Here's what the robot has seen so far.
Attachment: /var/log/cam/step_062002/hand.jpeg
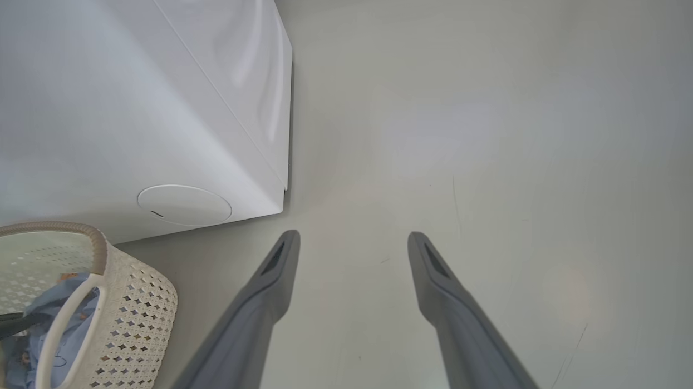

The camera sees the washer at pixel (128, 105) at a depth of 208 mm.
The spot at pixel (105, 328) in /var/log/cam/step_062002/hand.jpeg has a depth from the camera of 253 mm.
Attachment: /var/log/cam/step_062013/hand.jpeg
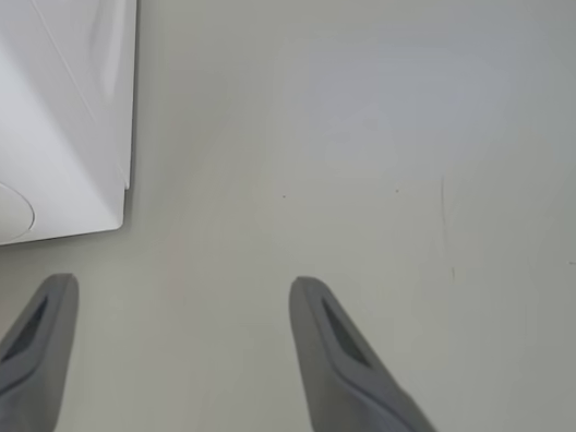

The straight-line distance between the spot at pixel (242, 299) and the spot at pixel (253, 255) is 35 mm.
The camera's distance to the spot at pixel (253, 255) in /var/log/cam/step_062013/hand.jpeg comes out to 402 mm.
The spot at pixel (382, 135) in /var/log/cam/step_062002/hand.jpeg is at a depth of 433 mm.
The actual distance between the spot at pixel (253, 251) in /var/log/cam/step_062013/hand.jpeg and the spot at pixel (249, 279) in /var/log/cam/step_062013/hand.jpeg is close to 23 mm.
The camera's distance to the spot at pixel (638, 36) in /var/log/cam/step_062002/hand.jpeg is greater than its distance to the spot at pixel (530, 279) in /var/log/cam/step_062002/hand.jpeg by 123 mm.
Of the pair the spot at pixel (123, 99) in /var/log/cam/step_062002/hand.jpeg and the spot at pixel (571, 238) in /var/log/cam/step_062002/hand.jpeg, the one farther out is the spot at pixel (571, 238) in /var/log/cam/step_062002/hand.jpeg.
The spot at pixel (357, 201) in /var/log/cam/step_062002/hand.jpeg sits 385 mm from the camera.
